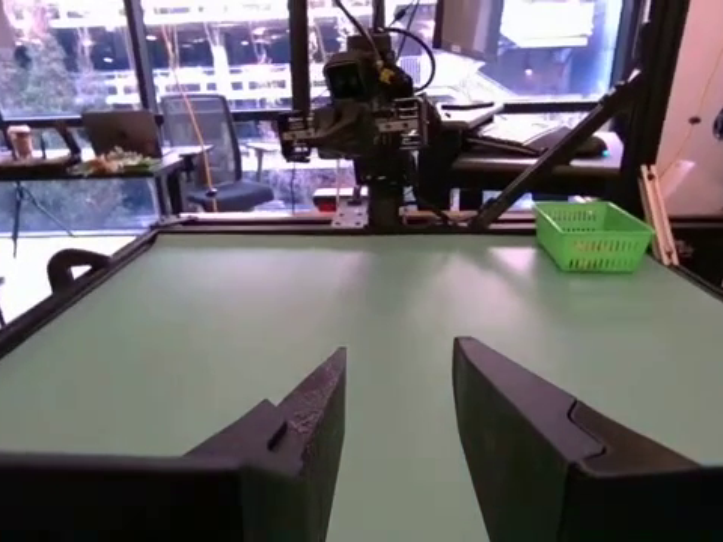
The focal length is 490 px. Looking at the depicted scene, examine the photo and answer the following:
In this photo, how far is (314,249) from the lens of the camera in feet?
2.323

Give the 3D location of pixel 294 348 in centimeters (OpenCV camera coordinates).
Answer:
(-6.3, 7.2, 45.3)

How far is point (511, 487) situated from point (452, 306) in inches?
18.26

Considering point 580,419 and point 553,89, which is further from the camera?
point 553,89

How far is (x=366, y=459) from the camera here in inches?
12.59

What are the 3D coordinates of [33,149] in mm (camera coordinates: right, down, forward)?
(-1548, -572, 2231)

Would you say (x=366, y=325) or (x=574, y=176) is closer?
(x=366, y=325)

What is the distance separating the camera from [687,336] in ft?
1.545

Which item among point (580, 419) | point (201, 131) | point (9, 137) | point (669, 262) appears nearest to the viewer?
point (580, 419)

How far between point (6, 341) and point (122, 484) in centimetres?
53.0

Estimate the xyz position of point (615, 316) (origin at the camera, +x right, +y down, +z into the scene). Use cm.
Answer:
(26.0, 4.7, 50.8)

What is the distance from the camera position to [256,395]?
38.6 cm

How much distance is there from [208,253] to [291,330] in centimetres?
27.1

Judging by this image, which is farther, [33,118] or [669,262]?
[33,118]

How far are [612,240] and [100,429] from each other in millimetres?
568

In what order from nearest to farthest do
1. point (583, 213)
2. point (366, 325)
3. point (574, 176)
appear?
point (366, 325) → point (583, 213) → point (574, 176)

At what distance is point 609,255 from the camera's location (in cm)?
60.1

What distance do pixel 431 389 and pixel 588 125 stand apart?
493 mm

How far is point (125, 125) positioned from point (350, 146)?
1937mm

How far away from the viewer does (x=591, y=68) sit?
10.346 feet

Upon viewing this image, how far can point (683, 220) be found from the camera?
747mm

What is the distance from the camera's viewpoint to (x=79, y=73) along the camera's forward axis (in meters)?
3.091

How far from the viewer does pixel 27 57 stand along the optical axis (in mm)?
3029
